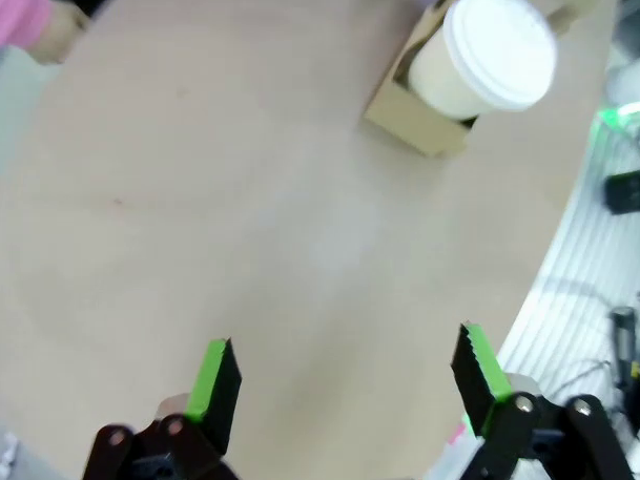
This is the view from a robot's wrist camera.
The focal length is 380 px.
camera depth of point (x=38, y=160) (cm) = 33.0
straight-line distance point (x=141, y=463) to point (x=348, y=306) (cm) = 29.9
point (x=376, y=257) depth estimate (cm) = 37.7
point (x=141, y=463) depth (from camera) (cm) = 8.3
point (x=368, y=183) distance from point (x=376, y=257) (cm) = 7.5
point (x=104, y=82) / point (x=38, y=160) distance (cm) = 11.2
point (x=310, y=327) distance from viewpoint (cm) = 36.5
